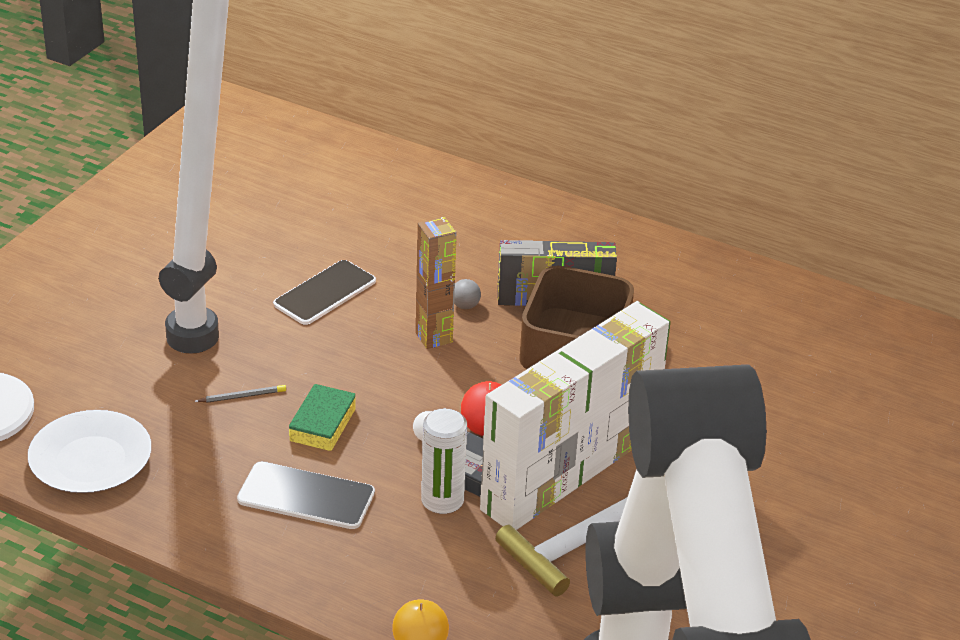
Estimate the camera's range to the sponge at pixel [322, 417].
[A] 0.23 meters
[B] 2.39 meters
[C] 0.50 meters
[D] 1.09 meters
B
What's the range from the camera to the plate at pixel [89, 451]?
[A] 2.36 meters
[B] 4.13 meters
A
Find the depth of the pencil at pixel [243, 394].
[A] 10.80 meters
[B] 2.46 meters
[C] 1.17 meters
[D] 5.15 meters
B
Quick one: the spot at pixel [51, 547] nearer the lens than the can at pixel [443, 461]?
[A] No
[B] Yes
A
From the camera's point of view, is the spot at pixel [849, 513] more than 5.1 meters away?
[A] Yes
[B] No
B
